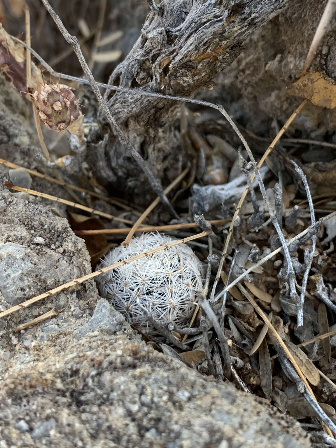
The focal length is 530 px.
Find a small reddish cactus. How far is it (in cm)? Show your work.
Location: (56, 105)
Endpoints: (43, 85), (69, 125)
Span in the image = sqrt((69 - 43)^2 + (125 - 85)^2) = 48 px
Actual span: about 1.4 cm
Distance = focal length * actual span / span in the image = 530 * 1.4 / 48 = 15.5 cm
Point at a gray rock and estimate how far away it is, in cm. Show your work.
Location: (102, 320)
Endpoints: (73, 334), (119, 312)
Span in the image = sqrt((119 - 73)^2 + (334 - 312)^2) = 51 px
Actual span: about 1.4 cm
Distance = focal length * actual span / span in the image = 530 * 1.4 / 51 = 14.5 cm
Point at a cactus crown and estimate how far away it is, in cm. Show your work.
Location: (153, 282)
Endpoints: (97, 268), (200, 291)
Span in the image = sqrt((200 - 97)^2 + (291 - 268)^2) = 106 px
Actual span: about 3.2 cm
Distance = focal length * actual span / span in the image = 530 * 3.2 / 106 = 16.0 cm
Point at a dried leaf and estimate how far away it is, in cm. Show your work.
Location: (265, 368)
Endpoints: (263, 339), (268, 398)
Span in the image = sqrt((268 - 263)^2 + (398 - 339)^2) = 59 px
Actual span: about 1.7 cm
Distance = focal length * actual span / span in the image = 530 * 1.7 / 59 = 15.3 cm
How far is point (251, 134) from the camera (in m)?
0.202
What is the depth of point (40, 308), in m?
0.145
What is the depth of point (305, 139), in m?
0.194
